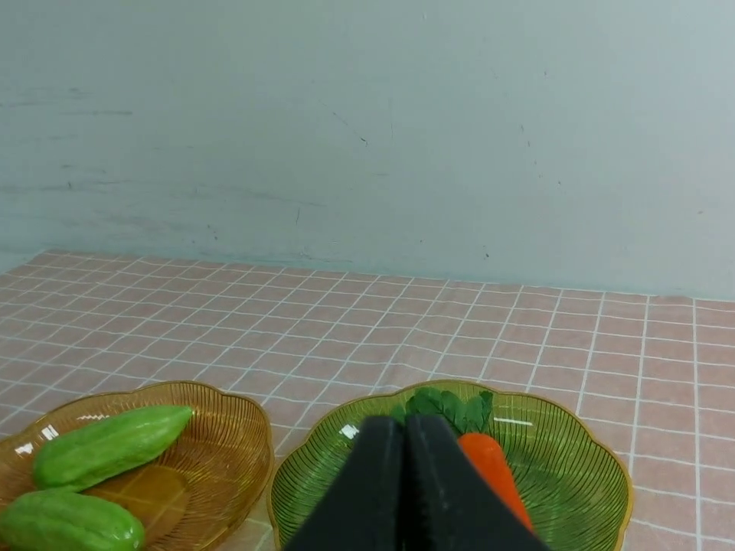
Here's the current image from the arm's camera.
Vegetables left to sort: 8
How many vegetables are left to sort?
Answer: There are 8 vegetables left to sort.
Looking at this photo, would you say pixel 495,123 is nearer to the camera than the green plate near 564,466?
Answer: No.
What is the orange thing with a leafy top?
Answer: A toy carrot
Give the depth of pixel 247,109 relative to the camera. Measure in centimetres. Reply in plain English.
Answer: Its depth is about 88.3 cm.
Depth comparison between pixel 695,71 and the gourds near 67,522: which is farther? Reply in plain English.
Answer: Pixel 695,71, by depth.
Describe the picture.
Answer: A dark gripper is in front of a green scalloped dish holding a carrot, with a brown dish of two green vegetables to the left, on a pinkish tiled surface against a pale wall.
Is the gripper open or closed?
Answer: Closed
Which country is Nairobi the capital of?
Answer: Nairobi is the capital of Kenya.
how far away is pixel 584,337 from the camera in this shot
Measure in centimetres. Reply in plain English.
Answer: Around 73.0 cm.
